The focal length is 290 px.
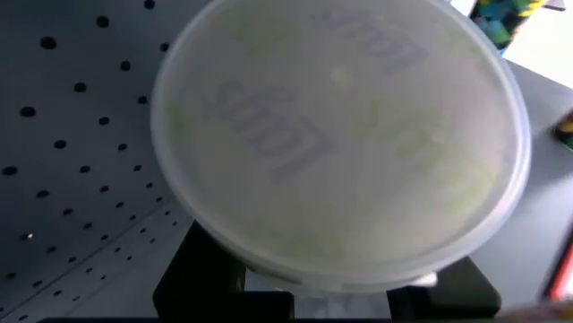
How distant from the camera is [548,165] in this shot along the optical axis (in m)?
0.358

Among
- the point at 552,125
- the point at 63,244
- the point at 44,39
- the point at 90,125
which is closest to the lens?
the point at 44,39

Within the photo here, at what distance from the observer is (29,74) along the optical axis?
136 millimetres

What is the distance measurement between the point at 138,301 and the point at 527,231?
0.392 m

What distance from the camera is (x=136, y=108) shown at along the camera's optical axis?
0.598 feet

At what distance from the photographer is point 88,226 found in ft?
0.709

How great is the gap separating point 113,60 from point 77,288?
0.673 ft

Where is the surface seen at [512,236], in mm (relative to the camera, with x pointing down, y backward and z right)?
(74, -301, 233)

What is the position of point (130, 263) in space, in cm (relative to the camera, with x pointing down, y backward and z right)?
(9.4, -28.0, -14.9)

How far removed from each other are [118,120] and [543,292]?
37.7 cm

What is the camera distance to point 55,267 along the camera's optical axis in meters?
0.218

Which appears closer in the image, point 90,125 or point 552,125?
point 90,125

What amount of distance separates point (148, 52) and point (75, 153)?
0.074 m

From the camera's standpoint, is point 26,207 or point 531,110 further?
point 531,110

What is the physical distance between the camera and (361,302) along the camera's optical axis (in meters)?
0.262

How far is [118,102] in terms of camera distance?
17.2 centimetres

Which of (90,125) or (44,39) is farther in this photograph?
(90,125)

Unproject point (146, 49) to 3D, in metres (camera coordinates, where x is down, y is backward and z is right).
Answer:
(-0.065, -0.165, -0.079)

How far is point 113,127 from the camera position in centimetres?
17.9

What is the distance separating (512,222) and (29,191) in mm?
417

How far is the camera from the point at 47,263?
0.690ft

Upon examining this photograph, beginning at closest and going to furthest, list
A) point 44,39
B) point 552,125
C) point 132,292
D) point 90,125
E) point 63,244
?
point 44,39, point 90,125, point 63,244, point 132,292, point 552,125

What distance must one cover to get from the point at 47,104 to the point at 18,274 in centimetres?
13.4
